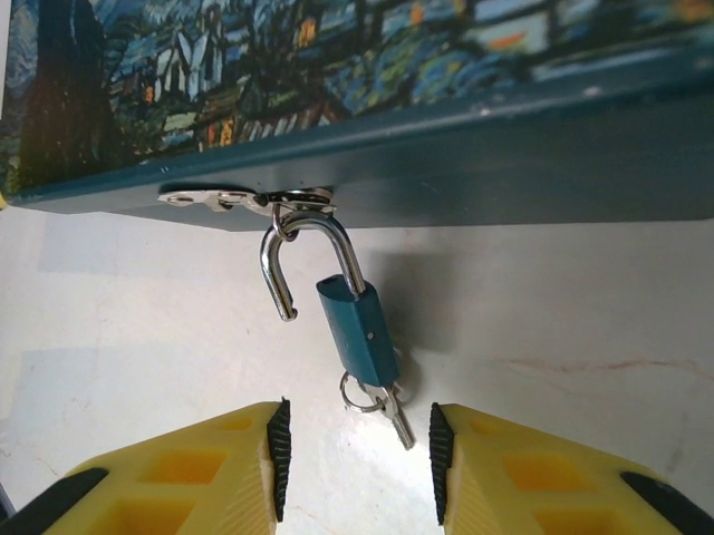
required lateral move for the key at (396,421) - Right.
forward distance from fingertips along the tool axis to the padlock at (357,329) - 0.8 inches.
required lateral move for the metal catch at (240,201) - Left.
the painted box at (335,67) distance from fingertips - 2.8 inches.
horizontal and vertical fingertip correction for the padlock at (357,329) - Left by 0.0 inches / up by 0.4 inches.
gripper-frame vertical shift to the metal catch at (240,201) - Up by 1.9 inches.
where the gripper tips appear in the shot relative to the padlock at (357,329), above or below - Below.
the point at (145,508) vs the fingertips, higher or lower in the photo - Lower.
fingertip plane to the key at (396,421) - 0.8 inches.
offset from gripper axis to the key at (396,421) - Right by 0.4 inches / down by 0.9 inches.
